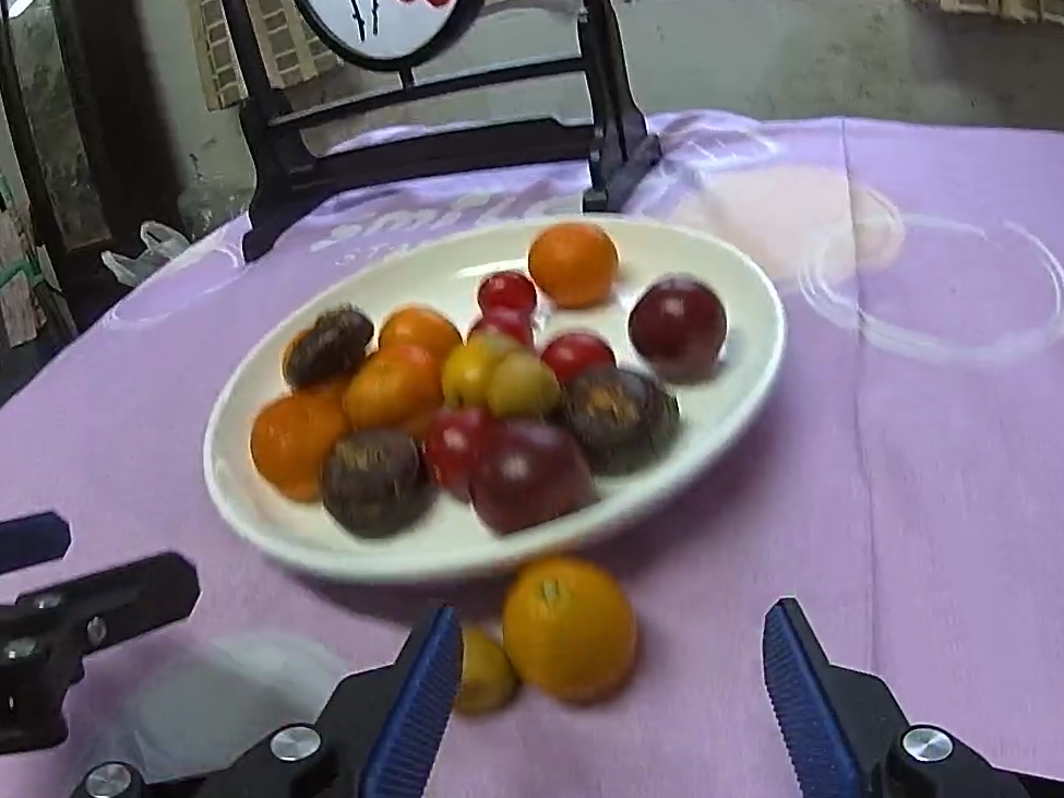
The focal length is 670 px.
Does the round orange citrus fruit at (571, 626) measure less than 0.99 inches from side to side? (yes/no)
No
